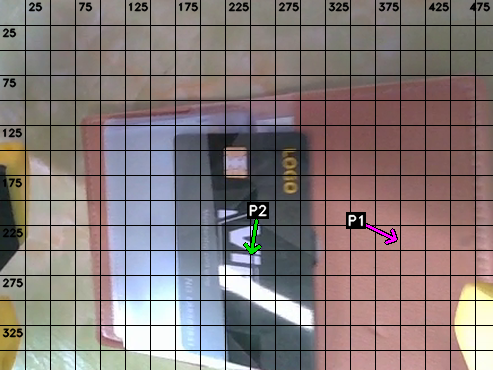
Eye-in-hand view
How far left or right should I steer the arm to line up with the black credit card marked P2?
right by 0.3 inches
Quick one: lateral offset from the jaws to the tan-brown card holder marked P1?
right by 2.1 inches
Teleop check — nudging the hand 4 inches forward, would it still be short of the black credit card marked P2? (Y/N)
N
